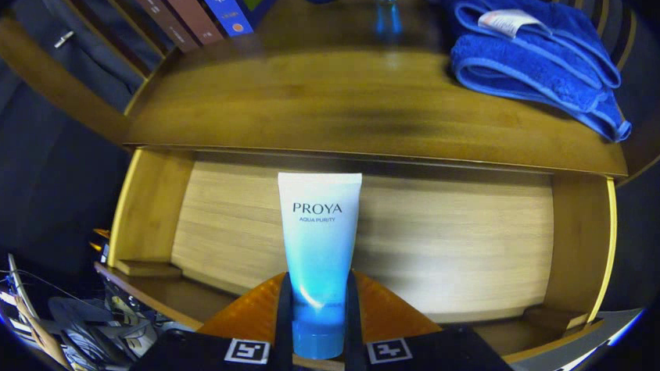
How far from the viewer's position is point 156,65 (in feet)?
0.826

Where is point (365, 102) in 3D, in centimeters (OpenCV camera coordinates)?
(2.8, -7.3, 18.7)

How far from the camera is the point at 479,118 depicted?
0.532 ft

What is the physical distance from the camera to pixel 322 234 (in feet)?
0.385

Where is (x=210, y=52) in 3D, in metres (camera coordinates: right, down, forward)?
(-0.156, -0.198, 0.266)

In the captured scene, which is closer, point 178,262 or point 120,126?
point 120,126

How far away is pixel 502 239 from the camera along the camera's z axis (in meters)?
0.219

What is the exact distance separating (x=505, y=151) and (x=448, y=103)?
0.060 metres

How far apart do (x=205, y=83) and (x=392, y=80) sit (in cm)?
20.1

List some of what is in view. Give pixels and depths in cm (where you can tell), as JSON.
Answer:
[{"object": "open drawer", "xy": [364, 235]}, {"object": "folded blue towel", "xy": [529, 55]}, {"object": "counter", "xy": [324, 102], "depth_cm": 19.5}]

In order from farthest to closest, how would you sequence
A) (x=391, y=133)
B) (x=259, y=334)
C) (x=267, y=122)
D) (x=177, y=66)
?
1. (x=177, y=66)
2. (x=267, y=122)
3. (x=391, y=133)
4. (x=259, y=334)

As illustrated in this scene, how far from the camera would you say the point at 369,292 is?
0.114 metres

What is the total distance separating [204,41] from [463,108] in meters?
0.332

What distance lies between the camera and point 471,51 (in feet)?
0.441

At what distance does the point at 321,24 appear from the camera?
0.240 meters

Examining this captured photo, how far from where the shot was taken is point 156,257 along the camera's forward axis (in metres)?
0.276

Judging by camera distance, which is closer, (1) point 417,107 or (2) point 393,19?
(1) point 417,107

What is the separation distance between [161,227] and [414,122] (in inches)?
12.93
